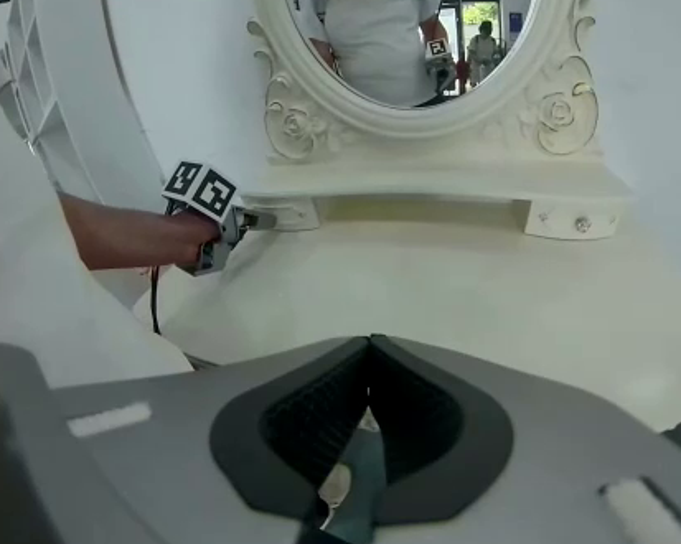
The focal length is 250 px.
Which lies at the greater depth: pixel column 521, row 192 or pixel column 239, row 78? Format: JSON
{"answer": "pixel column 239, row 78"}
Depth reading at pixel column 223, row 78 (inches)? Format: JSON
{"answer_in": 19.0}
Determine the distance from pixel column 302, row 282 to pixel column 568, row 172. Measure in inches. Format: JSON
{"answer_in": 20.4}
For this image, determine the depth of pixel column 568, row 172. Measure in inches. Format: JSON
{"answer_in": 12.3}
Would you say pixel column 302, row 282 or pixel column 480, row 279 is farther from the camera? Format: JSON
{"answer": "pixel column 302, row 282"}
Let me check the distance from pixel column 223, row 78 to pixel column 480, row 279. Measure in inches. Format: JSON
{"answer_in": 28.4}
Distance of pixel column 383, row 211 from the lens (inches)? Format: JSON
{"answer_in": 20.2}
